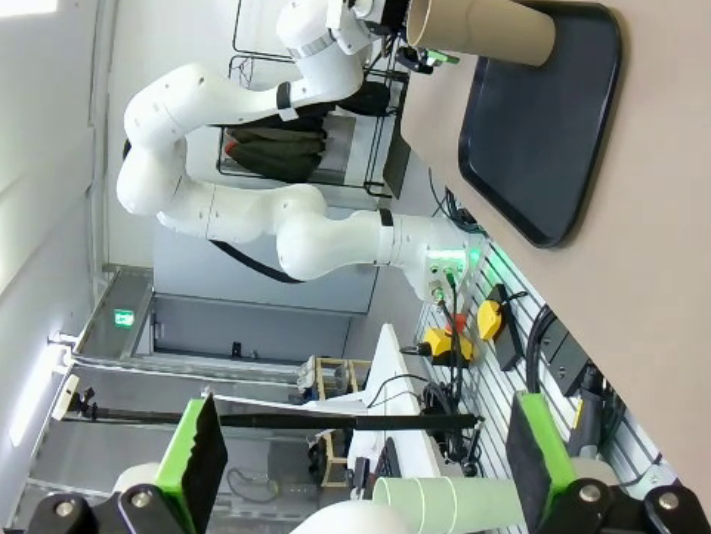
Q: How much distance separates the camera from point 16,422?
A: ~2.80 metres
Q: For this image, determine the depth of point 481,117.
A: ~0.74 metres
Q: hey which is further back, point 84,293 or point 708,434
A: point 84,293
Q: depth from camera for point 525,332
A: ~0.85 metres
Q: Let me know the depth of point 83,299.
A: ~4.08 metres
